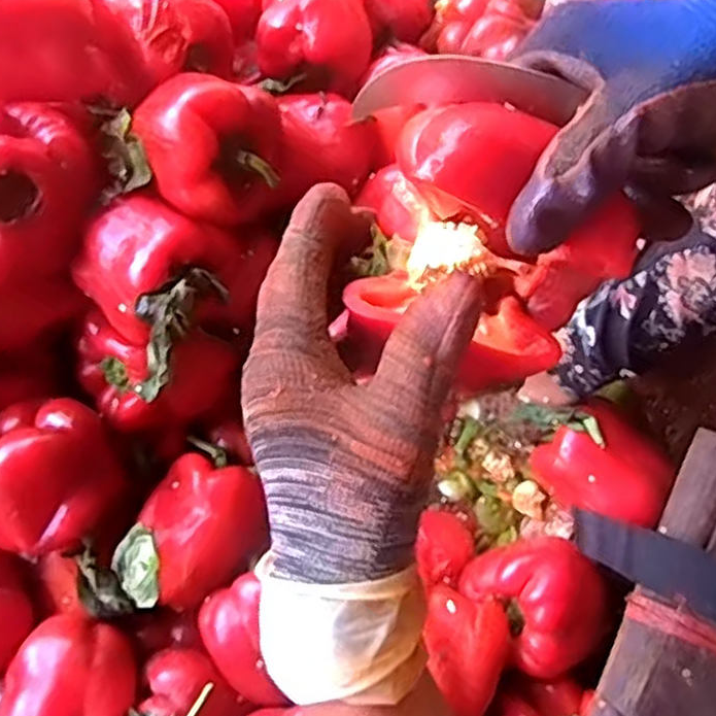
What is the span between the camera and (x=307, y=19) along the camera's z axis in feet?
1.78

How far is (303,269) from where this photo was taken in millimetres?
274

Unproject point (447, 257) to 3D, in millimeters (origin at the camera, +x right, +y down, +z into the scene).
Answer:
(35, -40, 286)

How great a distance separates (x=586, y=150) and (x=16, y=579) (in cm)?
49.5

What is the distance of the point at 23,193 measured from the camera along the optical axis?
461mm

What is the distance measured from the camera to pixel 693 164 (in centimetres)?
26.9

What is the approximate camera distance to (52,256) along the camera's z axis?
50.3cm

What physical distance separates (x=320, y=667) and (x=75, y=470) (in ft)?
1.09

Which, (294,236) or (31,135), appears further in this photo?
(31,135)

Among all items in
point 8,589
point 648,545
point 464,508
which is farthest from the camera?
point 464,508

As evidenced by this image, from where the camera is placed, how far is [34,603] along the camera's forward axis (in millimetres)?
561

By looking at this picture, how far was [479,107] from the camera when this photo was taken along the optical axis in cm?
25.6

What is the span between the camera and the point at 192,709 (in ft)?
1.69

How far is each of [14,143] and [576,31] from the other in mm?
344

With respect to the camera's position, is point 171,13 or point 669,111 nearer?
point 669,111

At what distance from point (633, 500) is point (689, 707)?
0.15 meters

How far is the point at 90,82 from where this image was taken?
1.640ft

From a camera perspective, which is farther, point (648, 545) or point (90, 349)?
point (90, 349)

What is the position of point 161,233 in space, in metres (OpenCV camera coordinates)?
(-0.124, -0.081, 0.480)

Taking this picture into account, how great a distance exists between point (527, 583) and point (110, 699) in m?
0.28

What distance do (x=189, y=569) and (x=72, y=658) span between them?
0.09 m

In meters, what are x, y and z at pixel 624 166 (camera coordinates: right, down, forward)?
(0.089, -0.064, 0.242)

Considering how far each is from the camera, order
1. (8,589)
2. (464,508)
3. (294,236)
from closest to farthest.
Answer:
(294,236), (8,589), (464,508)
